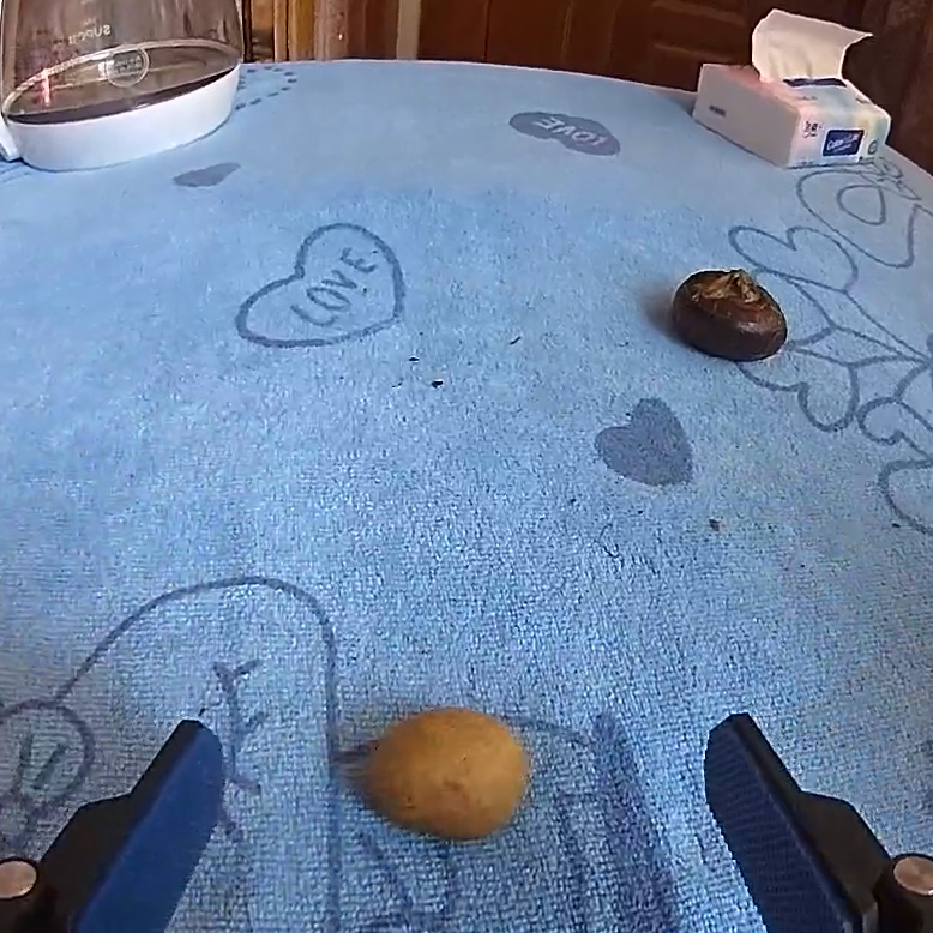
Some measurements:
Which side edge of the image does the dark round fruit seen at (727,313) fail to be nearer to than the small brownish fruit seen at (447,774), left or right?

left

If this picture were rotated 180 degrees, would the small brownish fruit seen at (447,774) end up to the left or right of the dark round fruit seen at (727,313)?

right

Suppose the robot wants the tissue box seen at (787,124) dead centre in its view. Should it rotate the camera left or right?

right

